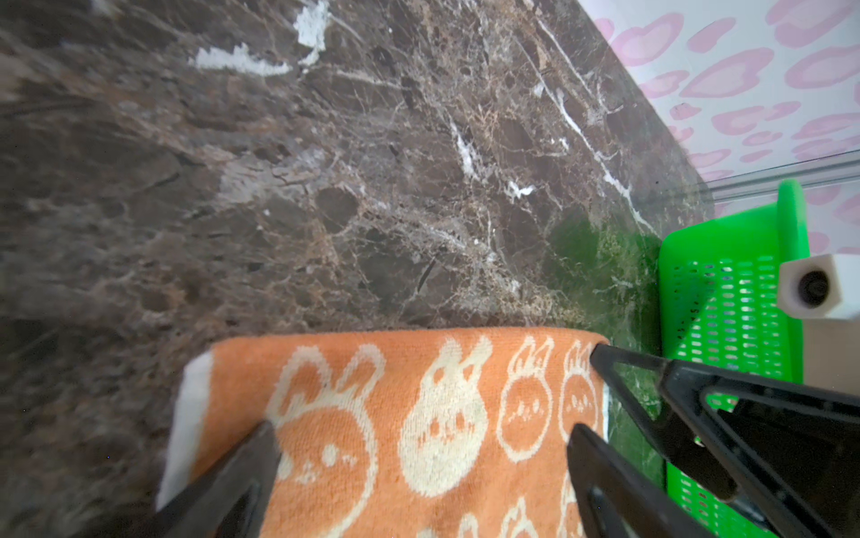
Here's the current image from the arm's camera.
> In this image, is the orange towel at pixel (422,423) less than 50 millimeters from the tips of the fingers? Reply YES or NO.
YES
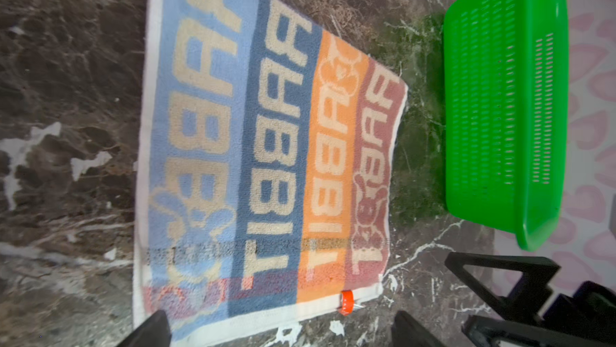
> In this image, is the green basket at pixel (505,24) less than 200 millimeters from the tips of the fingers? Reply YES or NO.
NO
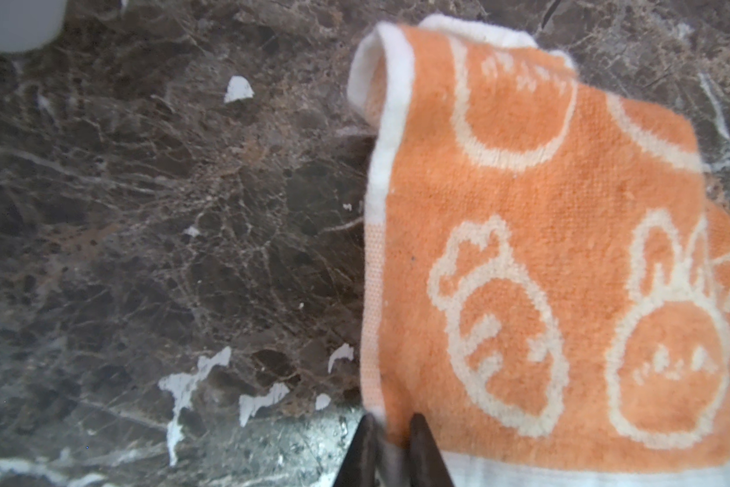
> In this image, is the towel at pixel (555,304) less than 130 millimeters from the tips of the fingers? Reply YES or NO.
YES
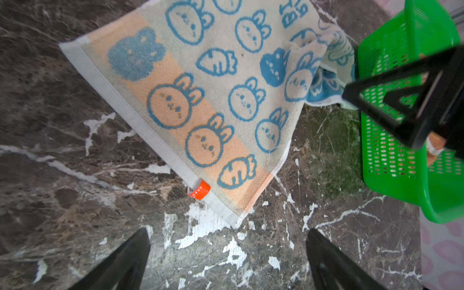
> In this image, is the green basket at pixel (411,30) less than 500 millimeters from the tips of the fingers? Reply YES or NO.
YES
